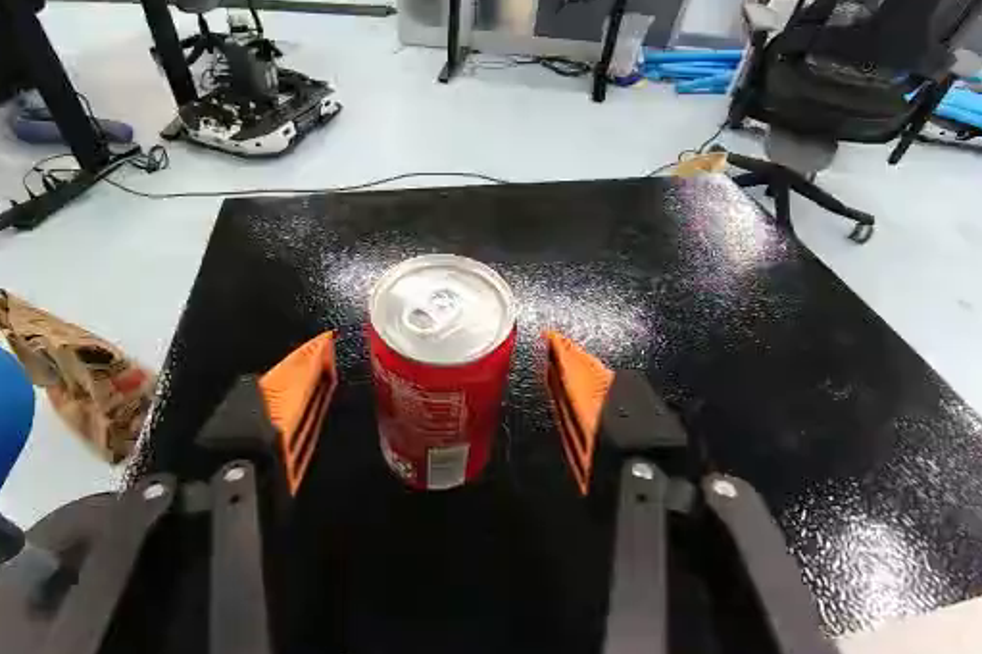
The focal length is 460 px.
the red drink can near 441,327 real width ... 4.9 cm
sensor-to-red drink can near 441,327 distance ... 16.2 cm
